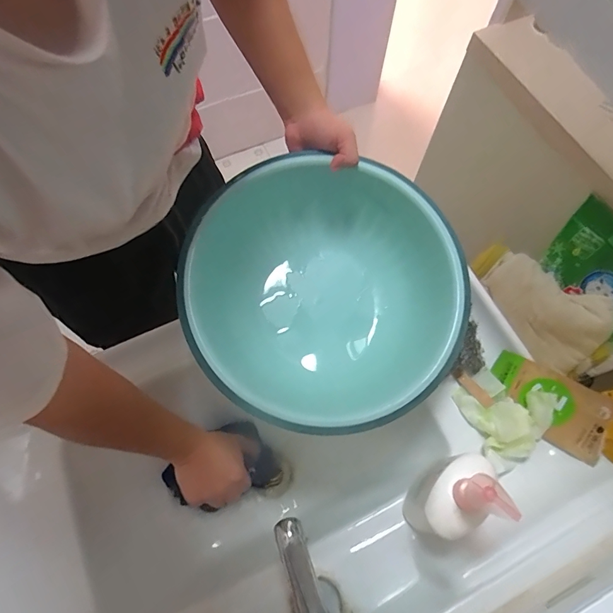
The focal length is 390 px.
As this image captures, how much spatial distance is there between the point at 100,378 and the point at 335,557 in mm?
366

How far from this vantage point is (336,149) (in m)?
0.493

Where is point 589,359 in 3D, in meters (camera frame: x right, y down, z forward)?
(0.523, 0.097, 0.726)

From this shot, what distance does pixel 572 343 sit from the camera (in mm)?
732

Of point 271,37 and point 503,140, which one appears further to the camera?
point 503,140

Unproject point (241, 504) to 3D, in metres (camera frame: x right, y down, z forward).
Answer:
(-0.105, 0.320, 0.637)

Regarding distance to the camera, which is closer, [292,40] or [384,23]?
[292,40]

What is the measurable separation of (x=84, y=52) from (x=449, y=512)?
0.484m

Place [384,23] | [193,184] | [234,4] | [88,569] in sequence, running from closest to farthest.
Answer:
[234,4] < [88,569] < [193,184] < [384,23]

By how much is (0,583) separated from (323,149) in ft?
2.174

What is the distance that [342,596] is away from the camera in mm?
483

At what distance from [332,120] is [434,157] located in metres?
0.527

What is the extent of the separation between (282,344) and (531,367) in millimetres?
345

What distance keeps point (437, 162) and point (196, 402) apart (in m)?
0.747

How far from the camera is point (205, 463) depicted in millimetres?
548

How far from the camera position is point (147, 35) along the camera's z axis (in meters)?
0.286

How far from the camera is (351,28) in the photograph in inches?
63.82

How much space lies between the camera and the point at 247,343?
0.541m

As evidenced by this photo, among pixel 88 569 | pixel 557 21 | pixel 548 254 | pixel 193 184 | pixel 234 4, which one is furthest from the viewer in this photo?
pixel 548 254

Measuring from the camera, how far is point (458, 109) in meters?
0.844

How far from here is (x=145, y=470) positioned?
2.015ft

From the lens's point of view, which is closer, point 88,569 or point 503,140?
point 88,569

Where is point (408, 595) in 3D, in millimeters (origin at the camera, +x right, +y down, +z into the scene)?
(125, 352, 479)
